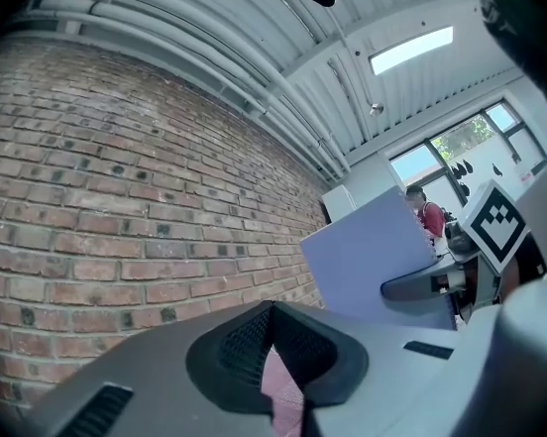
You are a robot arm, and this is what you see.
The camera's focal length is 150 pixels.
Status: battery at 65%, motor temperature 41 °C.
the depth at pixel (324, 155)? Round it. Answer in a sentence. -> Its depth is about 1.9 m.
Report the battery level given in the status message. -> 65%
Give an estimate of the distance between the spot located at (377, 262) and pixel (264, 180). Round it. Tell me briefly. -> 0.9 m
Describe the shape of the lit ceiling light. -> The ceiling light is a long, narrow rectangle.
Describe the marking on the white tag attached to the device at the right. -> It has a black and white pattern of squares, like a fiducial marker.
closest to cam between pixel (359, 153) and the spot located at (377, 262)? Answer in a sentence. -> It's the spot located at (377, 262).
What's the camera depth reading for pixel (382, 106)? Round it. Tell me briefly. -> Estimated at 1.3 m.
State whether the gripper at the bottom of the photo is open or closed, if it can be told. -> It can't be told clearly from this photo whether the gripper is open or closed.
